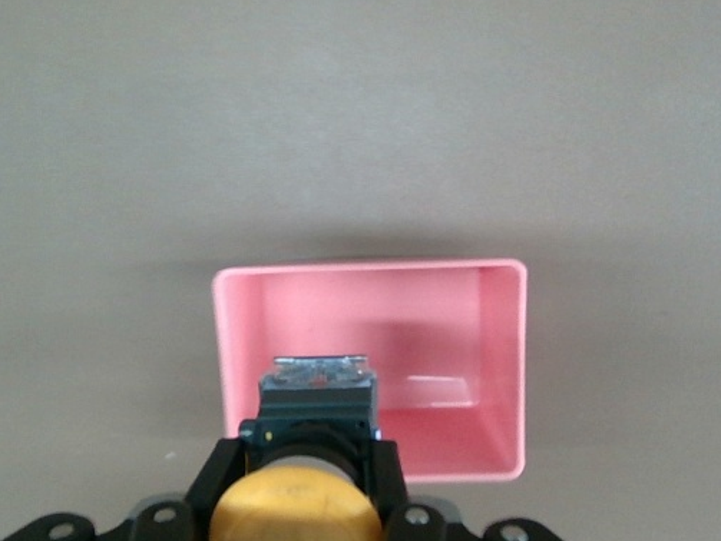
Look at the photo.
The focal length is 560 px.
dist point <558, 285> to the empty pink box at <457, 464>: 11.9cm
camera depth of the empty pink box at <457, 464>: 28.2cm
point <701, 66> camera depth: 30.4cm
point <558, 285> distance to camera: 32.4cm
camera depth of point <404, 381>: 33.2cm
